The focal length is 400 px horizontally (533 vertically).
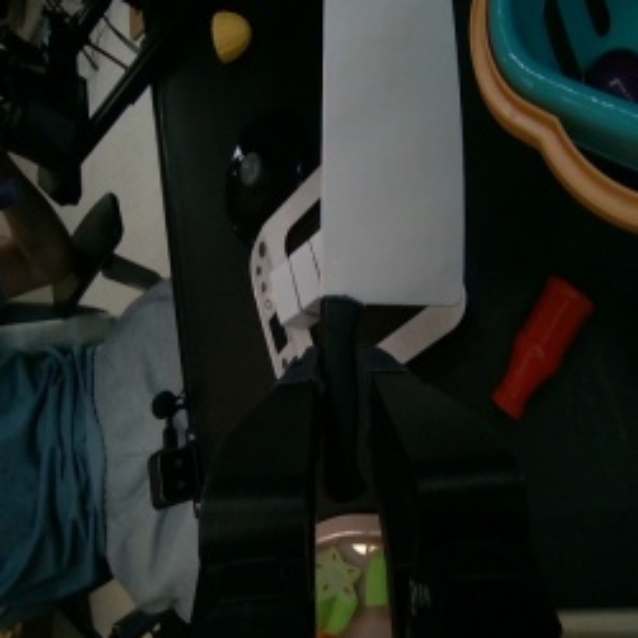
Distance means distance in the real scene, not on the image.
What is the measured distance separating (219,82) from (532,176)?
0.360m

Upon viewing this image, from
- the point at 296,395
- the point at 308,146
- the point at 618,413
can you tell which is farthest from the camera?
the point at 308,146

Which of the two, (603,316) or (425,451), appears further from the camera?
(603,316)

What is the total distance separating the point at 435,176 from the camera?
120 mm

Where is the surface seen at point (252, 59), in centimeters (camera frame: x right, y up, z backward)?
(-7.4, 21.9, -44.6)

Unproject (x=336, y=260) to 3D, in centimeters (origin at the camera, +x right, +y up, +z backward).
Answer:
(0.5, 1.3, -11.9)

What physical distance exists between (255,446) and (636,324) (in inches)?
10.32

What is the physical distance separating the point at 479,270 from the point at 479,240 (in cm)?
1.7

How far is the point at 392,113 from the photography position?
12.0 cm

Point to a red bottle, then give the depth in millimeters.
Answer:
(540, 344), 252 millimeters

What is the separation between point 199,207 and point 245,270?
4.07 inches

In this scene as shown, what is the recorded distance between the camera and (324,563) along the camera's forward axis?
1.059 ft

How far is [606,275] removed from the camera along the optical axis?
0.253 meters

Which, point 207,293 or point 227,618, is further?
point 207,293

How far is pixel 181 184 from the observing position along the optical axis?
1.623ft

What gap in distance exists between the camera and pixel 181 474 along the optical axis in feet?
1.375

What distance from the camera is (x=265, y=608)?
0.068m

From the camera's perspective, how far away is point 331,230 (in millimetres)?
120
